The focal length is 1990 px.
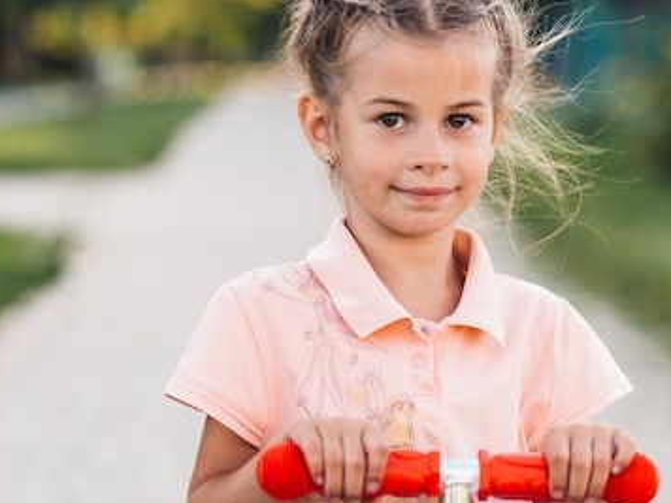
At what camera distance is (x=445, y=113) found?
2.34 m

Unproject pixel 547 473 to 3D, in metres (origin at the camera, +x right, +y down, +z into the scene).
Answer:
(0.23, 0.24, 2.11)

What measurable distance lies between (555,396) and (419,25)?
50 cm

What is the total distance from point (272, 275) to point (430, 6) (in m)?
0.39

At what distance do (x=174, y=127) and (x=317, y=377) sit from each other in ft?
102

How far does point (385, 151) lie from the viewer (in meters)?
2.33

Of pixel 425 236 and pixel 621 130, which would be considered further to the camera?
pixel 621 130

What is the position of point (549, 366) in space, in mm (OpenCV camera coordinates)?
(267, 144, 2478)

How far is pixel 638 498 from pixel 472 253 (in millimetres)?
490

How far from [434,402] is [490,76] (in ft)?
1.30

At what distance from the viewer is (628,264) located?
42.2 feet

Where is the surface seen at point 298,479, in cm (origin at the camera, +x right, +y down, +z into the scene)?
(-4, 24, 207)

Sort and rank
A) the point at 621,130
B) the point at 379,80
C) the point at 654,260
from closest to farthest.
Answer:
the point at 379,80 < the point at 654,260 < the point at 621,130

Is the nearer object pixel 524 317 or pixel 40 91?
pixel 524 317

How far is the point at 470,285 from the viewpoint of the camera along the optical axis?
8.01 feet

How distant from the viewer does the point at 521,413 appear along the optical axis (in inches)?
96.8

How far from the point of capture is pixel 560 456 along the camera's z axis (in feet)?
6.89

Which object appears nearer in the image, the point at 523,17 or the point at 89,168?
the point at 523,17

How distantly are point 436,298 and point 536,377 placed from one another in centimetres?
16

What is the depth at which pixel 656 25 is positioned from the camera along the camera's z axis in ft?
88.7

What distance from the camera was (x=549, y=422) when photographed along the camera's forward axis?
2.47 meters

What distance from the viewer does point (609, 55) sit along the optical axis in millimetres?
28848

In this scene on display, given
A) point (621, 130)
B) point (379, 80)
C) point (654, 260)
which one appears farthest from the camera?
point (621, 130)
